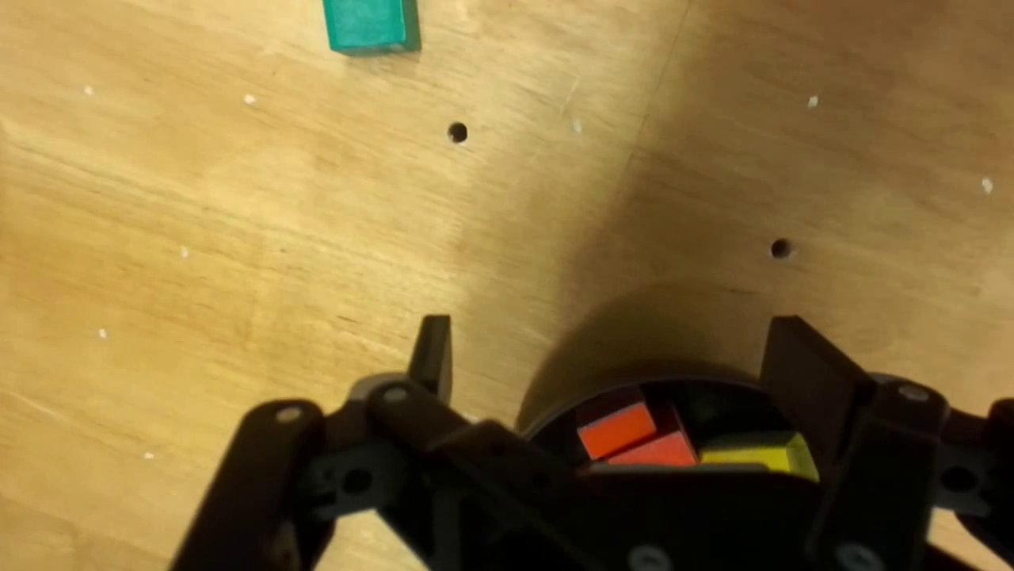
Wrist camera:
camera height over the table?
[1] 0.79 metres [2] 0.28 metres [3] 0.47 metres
[2]

